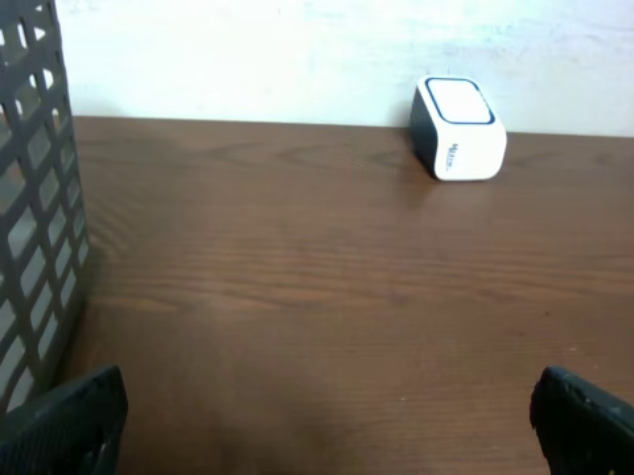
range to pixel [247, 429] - 24.2 cm
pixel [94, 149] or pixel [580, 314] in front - Pixel [580, 314]
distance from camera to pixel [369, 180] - 48.4 cm
